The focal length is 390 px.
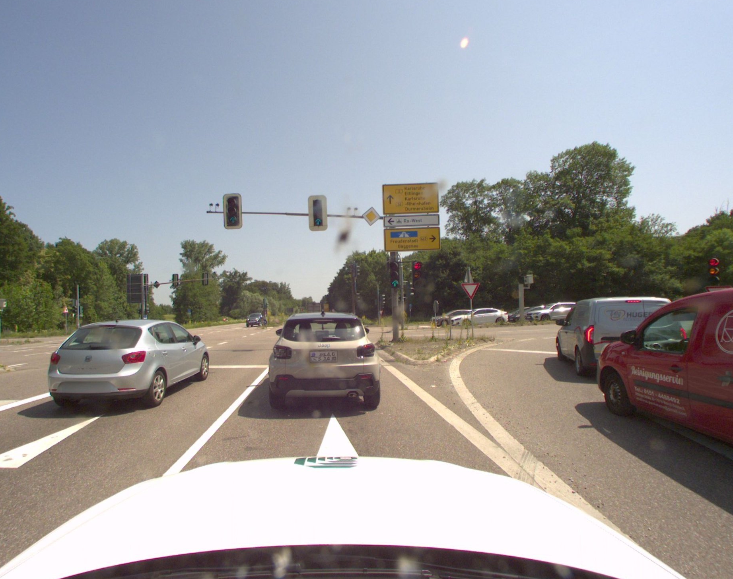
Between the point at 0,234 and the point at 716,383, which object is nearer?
the point at 716,383

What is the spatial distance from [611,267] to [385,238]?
4182 cm

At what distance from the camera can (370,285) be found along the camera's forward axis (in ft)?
222

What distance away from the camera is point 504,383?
8346mm

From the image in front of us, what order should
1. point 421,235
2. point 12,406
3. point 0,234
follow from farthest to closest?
point 0,234 → point 421,235 → point 12,406

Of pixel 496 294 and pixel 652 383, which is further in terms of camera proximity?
pixel 496 294

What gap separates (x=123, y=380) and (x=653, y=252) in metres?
59.9

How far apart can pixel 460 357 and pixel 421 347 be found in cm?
217

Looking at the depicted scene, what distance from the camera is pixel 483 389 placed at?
25.3 feet

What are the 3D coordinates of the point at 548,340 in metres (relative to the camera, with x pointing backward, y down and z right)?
(-17.94, 2.27, 7.80)

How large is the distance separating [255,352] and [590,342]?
10.9 meters

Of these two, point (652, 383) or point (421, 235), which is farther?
point (421, 235)

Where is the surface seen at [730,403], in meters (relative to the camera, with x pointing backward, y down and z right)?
(-4.09, 1.09, 3.43)

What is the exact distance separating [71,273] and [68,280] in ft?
7.46

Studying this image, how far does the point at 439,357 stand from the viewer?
39.4ft

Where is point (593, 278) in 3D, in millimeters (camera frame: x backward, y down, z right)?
(-48150, -1030, 25631)

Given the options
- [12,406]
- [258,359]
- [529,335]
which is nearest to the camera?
[12,406]

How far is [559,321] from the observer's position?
11409 millimetres

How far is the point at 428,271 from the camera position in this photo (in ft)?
189

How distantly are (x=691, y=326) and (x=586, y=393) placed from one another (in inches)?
125

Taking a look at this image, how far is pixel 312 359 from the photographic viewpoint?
559 cm

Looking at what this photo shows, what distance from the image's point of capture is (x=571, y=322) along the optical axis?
10.8m

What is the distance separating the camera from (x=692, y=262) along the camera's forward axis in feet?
176
